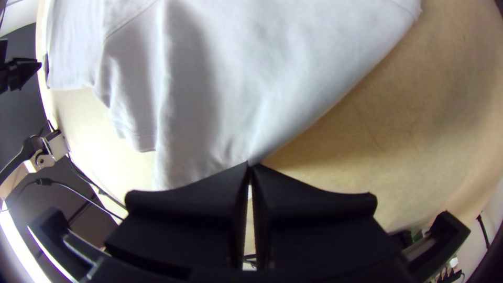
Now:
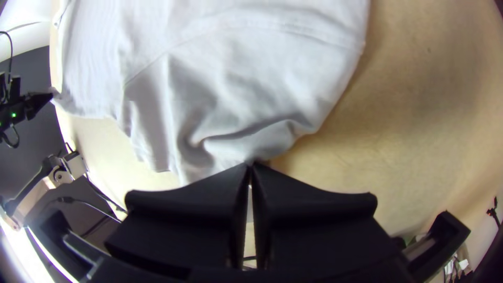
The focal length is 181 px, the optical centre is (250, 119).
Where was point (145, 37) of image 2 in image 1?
out of view
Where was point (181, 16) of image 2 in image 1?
out of view
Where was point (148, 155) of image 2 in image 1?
[130, 130]
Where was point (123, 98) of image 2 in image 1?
[102, 55]
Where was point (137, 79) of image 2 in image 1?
[122, 30]
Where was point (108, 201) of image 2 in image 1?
[90, 184]
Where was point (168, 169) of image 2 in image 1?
[154, 148]
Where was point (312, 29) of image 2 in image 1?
out of view
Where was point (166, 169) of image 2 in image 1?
[152, 148]
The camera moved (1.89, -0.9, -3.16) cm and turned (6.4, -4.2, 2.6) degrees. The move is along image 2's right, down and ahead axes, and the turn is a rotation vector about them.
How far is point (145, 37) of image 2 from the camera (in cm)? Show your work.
Same point in image 1: out of view, so can't triangulate
Depth by eye: about 12.2 cm
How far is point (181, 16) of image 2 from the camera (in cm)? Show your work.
Same point in image 1: out of view, so can't triangulate
Depth by eye: about 10.5 cm
